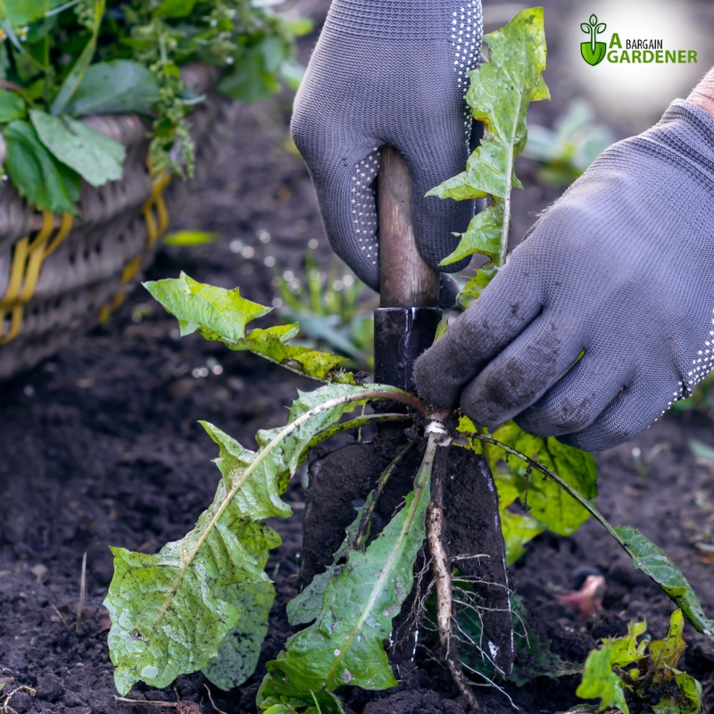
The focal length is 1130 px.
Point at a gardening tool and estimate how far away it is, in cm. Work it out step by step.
Pixel: (374, 457)
Opposite edges: (381, 153), (445, 657)
Span in the image = √((445 − 381)² + (657 − 153)²) = 508 px
Actual span ≈ 22.0 cm
Depth = focal length × actual span / span in the image = 1130 × 22.0 / 508 = 48.9 cm
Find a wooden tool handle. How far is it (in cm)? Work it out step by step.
Pixel: (400, 239)
Opposite edges: (387, 146), (410, 305)
Span in the image = √((410 − 387)² + (305 − 146)²) = 161 px
Actual span ≈ 7.3 cm
Depth = focal length × actual span / span in the image = 1130 × 7.3 / 161 = 51.2 cm
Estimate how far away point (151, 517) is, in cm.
60.1
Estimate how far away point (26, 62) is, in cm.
59.5
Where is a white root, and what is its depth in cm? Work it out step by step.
Pixel: (444, 597)
Opposite edges: (435, 488), (471, 708)
Span in the image = √((471 − 435)² + (708 − 488)²) = 223 px
Actual span ≈ 9.2 cm
Depth = focal length × actual span / span in the image = 1130 × 9.2 / 223 = 46.6 cm
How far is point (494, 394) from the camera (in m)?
0.450
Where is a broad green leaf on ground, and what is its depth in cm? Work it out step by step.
Pixel: (211, 552)
Opposite edges: (118, 686), (335, 384)
Span in the image = √((335 − 118)² + (686 − 384)²) = 372 px
Actual span ≈ 14.8 cm
Depth = focal length × actual span / span in the image = 1130 × 14.8 / 372 = 45.0 cm
